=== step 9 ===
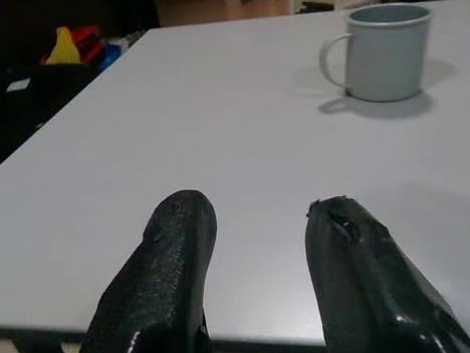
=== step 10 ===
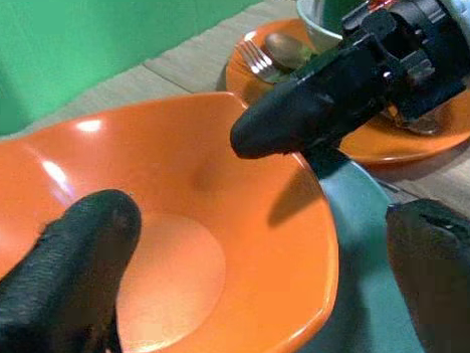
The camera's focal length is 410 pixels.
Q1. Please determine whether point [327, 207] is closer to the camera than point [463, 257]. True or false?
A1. false

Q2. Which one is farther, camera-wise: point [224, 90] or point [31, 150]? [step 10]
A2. Farther: point [224, 90]

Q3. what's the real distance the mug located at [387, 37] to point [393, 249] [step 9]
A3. Roughly 14.7 inches.

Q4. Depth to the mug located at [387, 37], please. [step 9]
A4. Estimated at 15.4 inches.

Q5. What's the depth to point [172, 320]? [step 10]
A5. 8.5 inches from the camera.

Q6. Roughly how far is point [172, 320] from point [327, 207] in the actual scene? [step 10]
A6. Best guess: 4.0 inches.

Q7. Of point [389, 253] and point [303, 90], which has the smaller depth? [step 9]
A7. The nearer one is point [389, 253].

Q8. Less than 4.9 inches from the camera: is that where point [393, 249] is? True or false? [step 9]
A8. true

